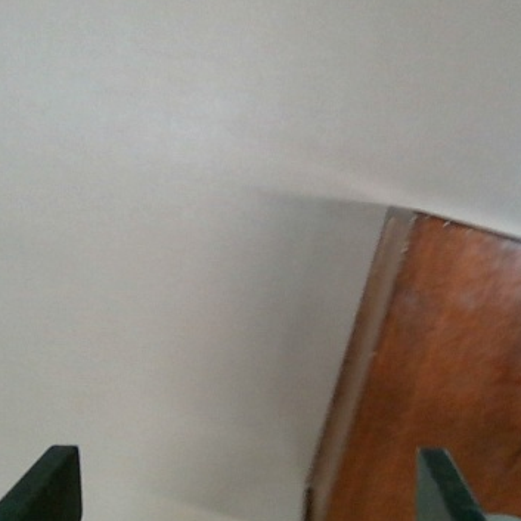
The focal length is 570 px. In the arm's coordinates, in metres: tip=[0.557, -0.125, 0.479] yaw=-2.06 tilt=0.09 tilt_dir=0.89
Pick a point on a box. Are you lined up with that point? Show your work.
Box: at (517, 418)
Going straight down, the gripper lands at: (312, 286)
Error right in the picture ~ 0.161 m
Error up in the picture ~ -0.077 m
Picture right, in the arm's axes = (cos(yaw), sin(yaw)) = (cos(-2.06), sin(-2.06)) = (-0.470, -0.883)
Picture up, in the arm's axes = (-sin(yaw), cos(yaw)) = (0.883, -0.470)
Move = error right * picture right + error up * picture up = 0.161 * (-0.470, -0.883) + (-0.077) * (0.883, -0.470) = (-0.144, -0.106) m
New position = tip + move = (0.557, -0.125) + (-0.144, -0.106) = (0.413, -0.231) m
Distance to move = sqrt((-0.144)**2 + (-0.106)**2) = 0.179 m
Lined up (within 0.02 m)? 0.179 >= 0.02, so no
